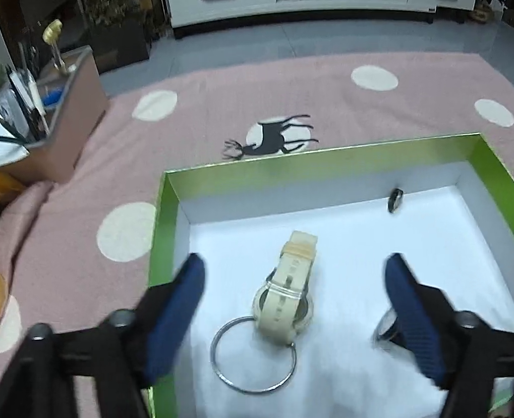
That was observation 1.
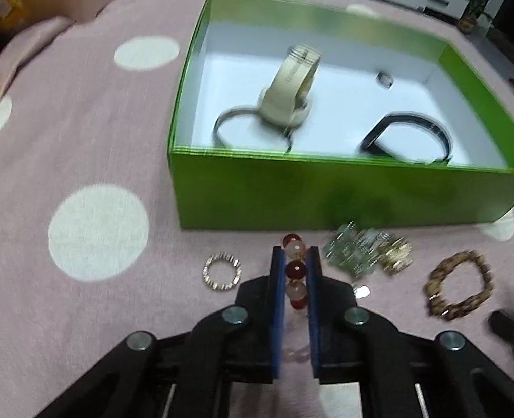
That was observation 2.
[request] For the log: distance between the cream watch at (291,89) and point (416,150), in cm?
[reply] Somewhere around 14.0 cm.
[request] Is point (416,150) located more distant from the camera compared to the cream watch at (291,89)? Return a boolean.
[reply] true
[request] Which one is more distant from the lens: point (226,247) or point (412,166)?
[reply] Point (226,247) is the farther one.
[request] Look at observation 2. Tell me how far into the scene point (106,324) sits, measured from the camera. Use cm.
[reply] Maybe 15.2 cm.
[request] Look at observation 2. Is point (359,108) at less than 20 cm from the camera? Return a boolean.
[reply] false
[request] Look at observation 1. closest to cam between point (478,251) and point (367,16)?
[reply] Point (478,251) is the nearer one.
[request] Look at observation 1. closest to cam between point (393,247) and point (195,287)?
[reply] Point (195,287) is in front.
